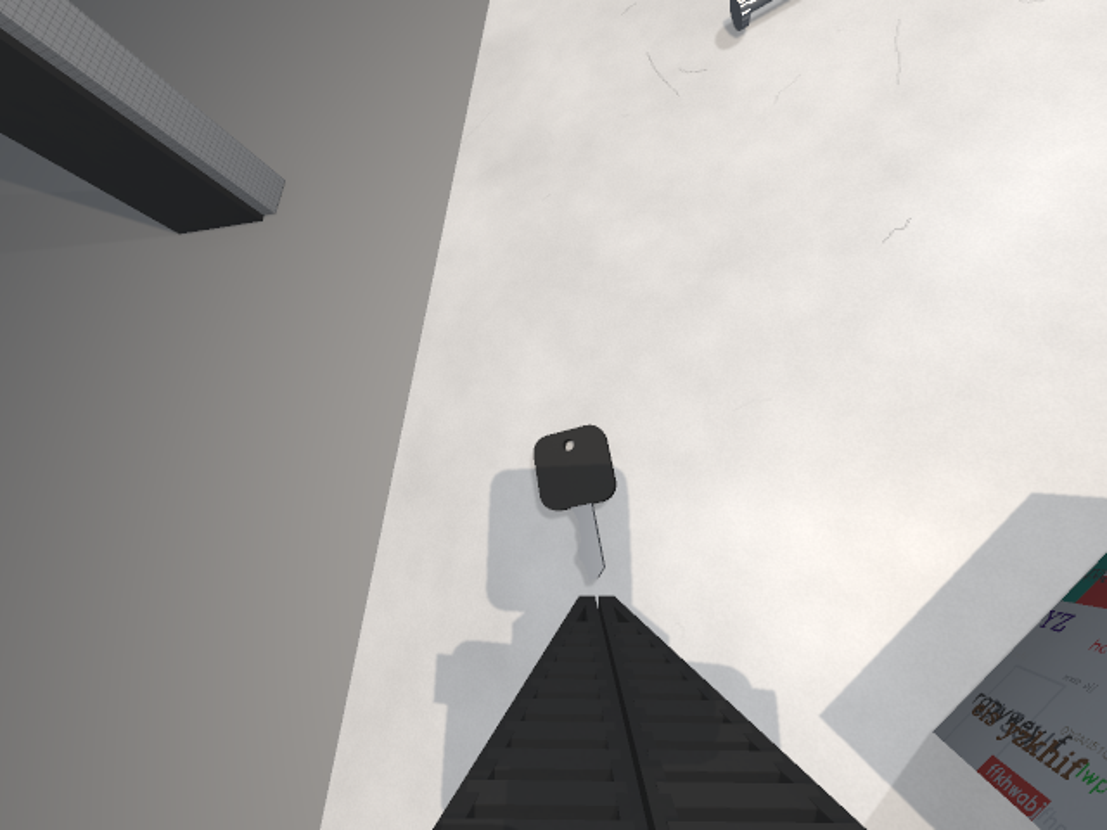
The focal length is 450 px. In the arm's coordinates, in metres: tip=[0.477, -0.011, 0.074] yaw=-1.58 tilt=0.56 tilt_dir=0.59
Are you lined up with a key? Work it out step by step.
Key: at (576, 483)
Spot straight below the gripper: (631, 600)
Error right in the picture ≈ -0.017 m
Error up in the picture ≈ 0.037 m
Picture right, in the arm's axes = (cos(yaw), sin(yaw)) = (cos(-1.58), sin(-1.58)) = (-0.009, -1.000)
Picture up, in the arm's axes = (-sin(yaw), cos(yaw)) = (1.000, -0.009)
Move = error right × picture right + error up × picture up = -0.017 × (-0.009, -1.000) + 0.037 × (1.000, -0.009) = (0.037, 0.017) m
New position = tip + move = (0.477, -0.011) + (0.037, 0.017) = (0.514, 0.006) m
Length of the move = √(0.037² + 0.017²) = 0.041 m
Lined up (within 0.02 m)? 0.041 ≥ 0.02, so no
